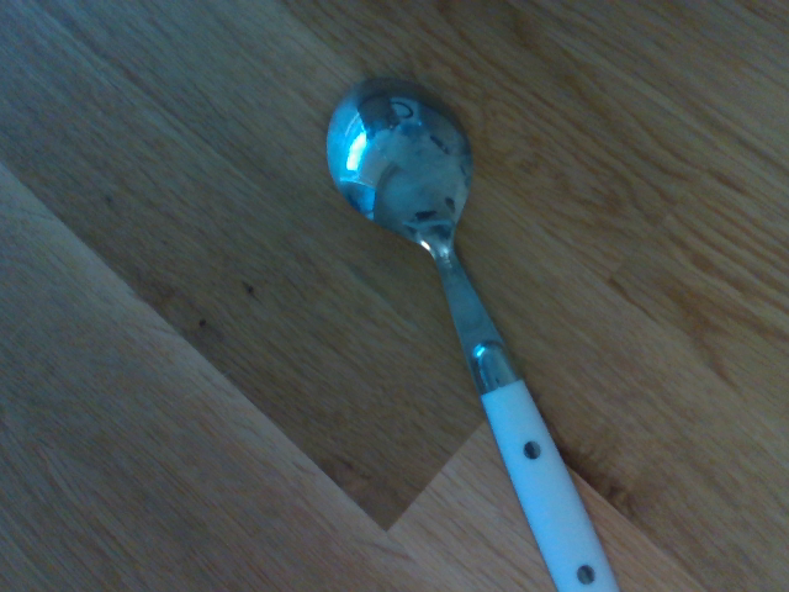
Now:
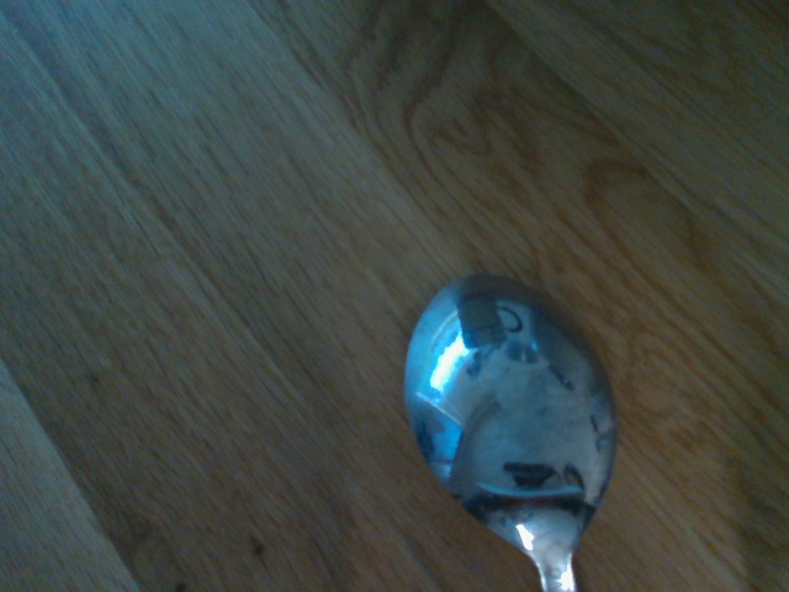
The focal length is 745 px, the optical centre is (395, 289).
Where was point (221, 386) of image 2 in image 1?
[200, 189]
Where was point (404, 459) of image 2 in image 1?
[338, 215]
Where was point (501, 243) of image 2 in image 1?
[382, 54]
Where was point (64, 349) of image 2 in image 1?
[82, 184]
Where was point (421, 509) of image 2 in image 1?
[354, 245]
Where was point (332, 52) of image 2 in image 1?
out of view
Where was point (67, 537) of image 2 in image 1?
[116, 305]
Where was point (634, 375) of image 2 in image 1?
[487, 130]
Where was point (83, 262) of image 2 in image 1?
[79, 120]
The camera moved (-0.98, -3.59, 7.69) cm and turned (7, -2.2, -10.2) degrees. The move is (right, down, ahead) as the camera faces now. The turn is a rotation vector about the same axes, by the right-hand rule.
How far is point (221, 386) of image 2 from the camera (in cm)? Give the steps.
Same point in image 1: (200, 189)
Lens distortion: small
Corrected for the turn = (200, 189) rotated by (-7, 2.2, 10.2) degrees = (244, 251)
Shift in y = 251 − 386 = -135 px
Pixels from centre = 251 − 289 = -38 px
Depth = (focal length × move down − pixels from centre × move ahead) ÷ shift = (745 × (-3.59) − (-38) × 7.69) ÷ (-135) = (-2674.55 − (-292.22)) ÷ (-135) = -2382.33 ÷ (-135) = 17.6 cm
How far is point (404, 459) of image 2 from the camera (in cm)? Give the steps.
Same point in image 1: (338, 215)
Lens distortion: small
Corrected for the turn = (338, 215) rotated by (-7, 2.2, 10.2) degrees = (373, 300)
Shift in y = 300 − 459 = -159 px
Pixels from centre = 300 − 289 = 11 px
Depth = (focal length × move down − pixels from centre × move ahead) ÷ shift = (745 × (-3.59) − 11 × 7.69) ÷ (-159) = (-2674.55 − 84.59) ÷ (-159) = -2759.14 ÷ (-159) = 17.4 cm
